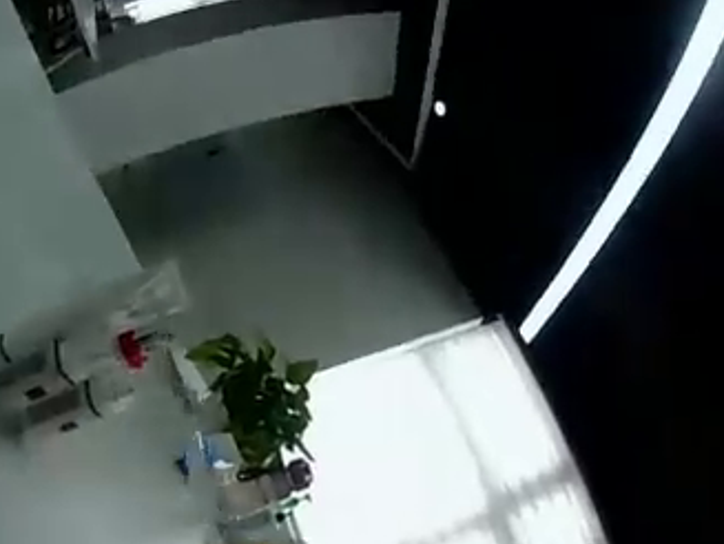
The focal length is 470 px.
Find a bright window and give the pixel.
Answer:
(450, 480)

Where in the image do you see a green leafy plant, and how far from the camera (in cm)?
(257, 396), 109.7 cm

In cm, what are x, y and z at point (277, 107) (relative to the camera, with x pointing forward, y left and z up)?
(290.9, 50.1, 110.1)

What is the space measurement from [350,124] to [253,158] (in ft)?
3.035

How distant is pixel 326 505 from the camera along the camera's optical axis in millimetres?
2312

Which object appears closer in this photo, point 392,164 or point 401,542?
point 401,542

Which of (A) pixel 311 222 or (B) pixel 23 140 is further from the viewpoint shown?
(A) pixel 311 222

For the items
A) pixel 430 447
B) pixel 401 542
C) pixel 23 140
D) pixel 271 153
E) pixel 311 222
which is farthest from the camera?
pixel 271 153

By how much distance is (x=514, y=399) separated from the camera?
9.235 feet

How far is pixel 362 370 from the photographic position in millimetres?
2788

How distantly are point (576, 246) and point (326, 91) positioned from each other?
1.829 metres

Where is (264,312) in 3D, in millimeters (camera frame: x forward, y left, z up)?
(2890, 608, -252)

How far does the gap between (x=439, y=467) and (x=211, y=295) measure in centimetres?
177.8

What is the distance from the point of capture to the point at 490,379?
2.870m

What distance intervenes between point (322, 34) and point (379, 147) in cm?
135.6

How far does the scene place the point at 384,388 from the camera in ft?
9.004

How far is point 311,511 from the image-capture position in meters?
2.282

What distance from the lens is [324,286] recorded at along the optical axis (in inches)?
119.92

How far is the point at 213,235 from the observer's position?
3.156m
